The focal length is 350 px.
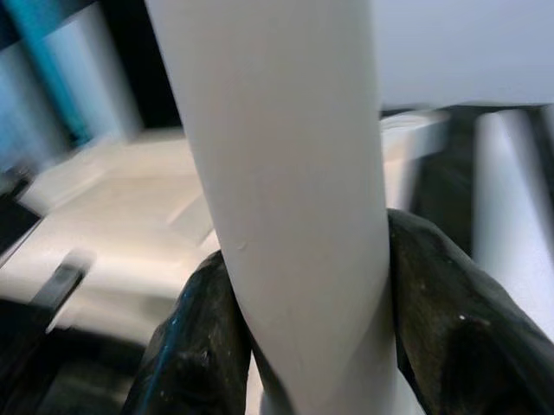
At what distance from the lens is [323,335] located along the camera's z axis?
2.61 inches

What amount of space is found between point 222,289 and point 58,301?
10.2cm

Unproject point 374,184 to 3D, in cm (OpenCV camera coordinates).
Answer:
(1.8, -0.3, 6.4)

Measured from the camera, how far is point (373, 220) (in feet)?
0.21

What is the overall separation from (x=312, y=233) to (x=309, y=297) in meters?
0.01

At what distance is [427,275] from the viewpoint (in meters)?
0.06

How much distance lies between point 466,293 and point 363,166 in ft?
0.09

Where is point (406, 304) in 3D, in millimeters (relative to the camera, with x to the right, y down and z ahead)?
(24, 19, 66)

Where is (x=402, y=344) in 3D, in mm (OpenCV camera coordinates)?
(26, 29, 71)

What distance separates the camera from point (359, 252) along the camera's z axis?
6.4cm

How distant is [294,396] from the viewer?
0.07m

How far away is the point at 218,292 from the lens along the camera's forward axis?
0.07 m

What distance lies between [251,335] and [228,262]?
1.6 cm

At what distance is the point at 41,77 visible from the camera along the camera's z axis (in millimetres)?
835

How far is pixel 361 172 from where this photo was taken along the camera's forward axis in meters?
0.06

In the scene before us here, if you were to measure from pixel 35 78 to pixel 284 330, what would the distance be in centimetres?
101.0

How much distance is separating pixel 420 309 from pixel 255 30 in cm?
5.4

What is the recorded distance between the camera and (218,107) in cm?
5.7
